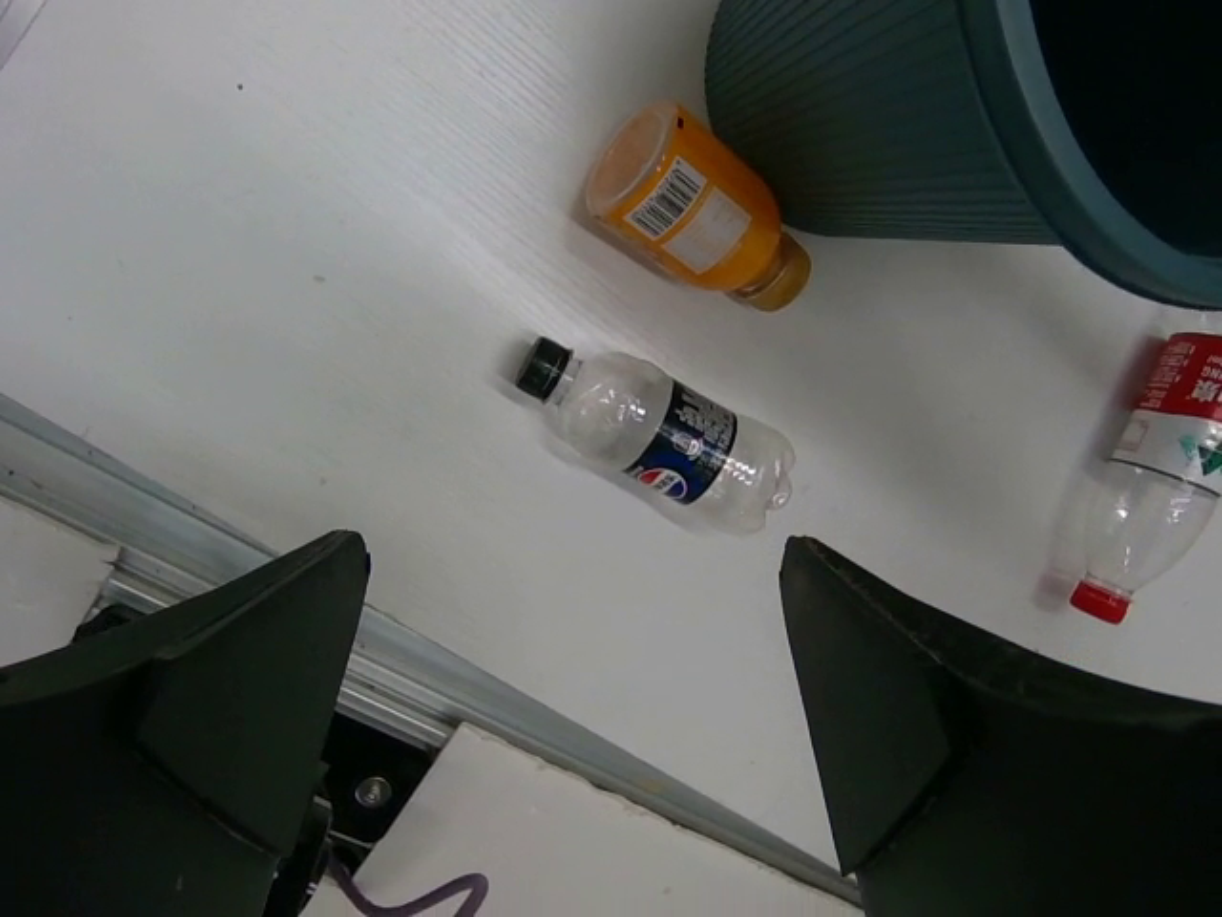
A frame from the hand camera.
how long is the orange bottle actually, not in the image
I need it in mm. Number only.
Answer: 123
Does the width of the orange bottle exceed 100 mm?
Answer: No.
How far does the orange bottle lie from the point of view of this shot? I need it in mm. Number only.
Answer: 335
